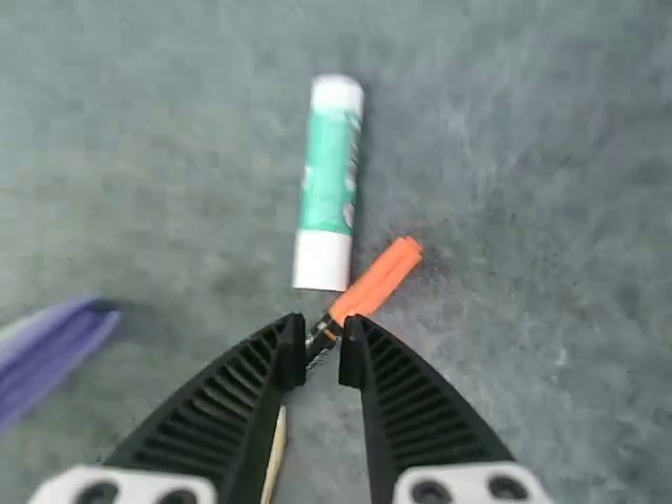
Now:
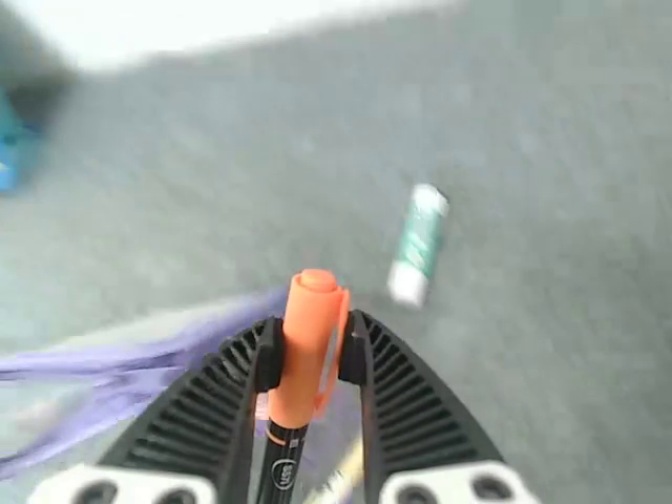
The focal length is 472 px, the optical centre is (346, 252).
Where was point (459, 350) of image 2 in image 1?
hidden
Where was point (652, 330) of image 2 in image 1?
out of view
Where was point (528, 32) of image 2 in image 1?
out of view
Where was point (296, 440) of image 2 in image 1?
moved
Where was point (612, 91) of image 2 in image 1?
out of view
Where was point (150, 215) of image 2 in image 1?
out of view
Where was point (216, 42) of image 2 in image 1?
out of view
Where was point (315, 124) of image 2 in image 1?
out of view
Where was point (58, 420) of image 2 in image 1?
out of view
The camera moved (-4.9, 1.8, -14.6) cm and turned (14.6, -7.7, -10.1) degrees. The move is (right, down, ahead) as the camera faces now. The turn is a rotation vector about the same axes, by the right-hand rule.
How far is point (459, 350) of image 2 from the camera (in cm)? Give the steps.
Same point in image 1: hidden, so can't triangulate
Estimated depth ≈ 31.6 cm
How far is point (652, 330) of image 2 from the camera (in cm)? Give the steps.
Same point in image 1: out of view, so can't triangulate
Estimated depth ≈ 28.9 cm
